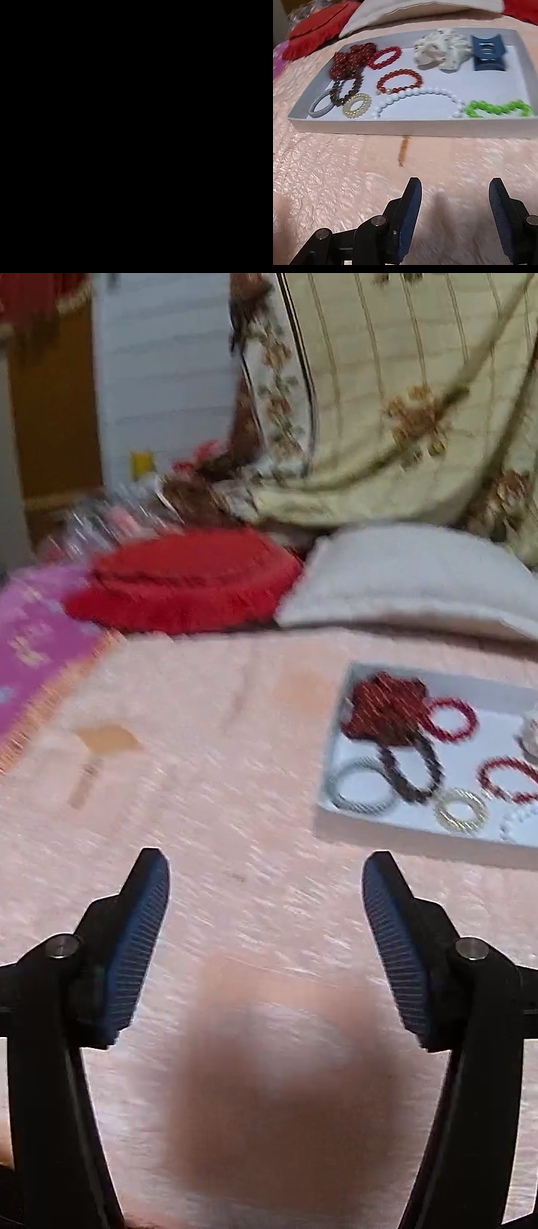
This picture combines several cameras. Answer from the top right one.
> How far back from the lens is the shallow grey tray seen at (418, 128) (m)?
Close to 0.201 metres.
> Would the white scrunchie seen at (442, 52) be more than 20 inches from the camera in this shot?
No.
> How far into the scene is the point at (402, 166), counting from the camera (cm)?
19.0 centimetres.
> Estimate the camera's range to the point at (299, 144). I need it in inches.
Close to 10.3 inches.
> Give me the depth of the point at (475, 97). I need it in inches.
Roughly 8.6 inches from the viewpoint.
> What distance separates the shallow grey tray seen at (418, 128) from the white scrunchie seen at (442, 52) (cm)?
Around 12.6 centimetres.
